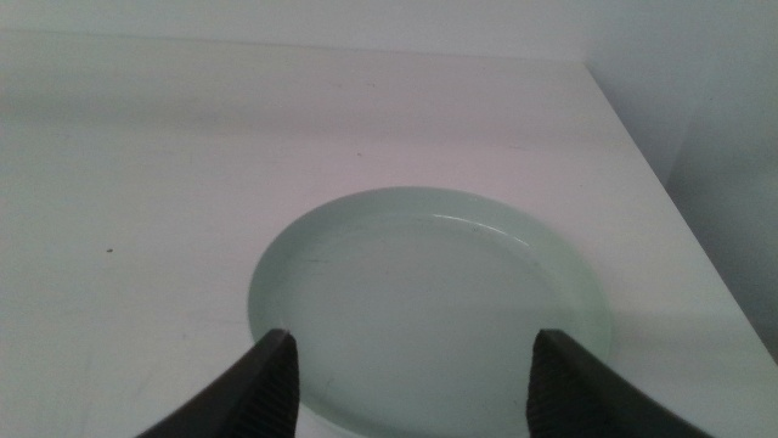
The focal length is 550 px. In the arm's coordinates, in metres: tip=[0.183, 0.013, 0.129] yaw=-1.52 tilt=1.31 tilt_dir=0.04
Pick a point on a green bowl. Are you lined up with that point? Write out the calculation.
Green bowl: pixel (424, 292)
Where the gripper would land if lowered straight down: below the picture
Error right in the picture ≈ 0.018 m
Error up in the picture ≈ 0.154 m
Picture right, in the arm's axes = (cos(yaw), sin(yaw)) = (cos(-1.52), sin(-1.52)) = (0.051, -0.999)
Picture up, in the arm's axes = (-sin(yaw), cos(yaw)) = (0.999, 0.051)
Move = error right × picture right + error up × picture up = 0.018 × (0.051, -0.999) + 0.154 × (0.999, 0.051) = (0.155, -0.010) m
Target = tip + move = (0.183, 0.013) + (0.155, -0.010) = (0.338, 0.003) m
Length of the move = √(0.155² + (-0.010)²) = 0.155 m
Lined up (within 0.02 m)? 0.155 ≥ 0.02, so no
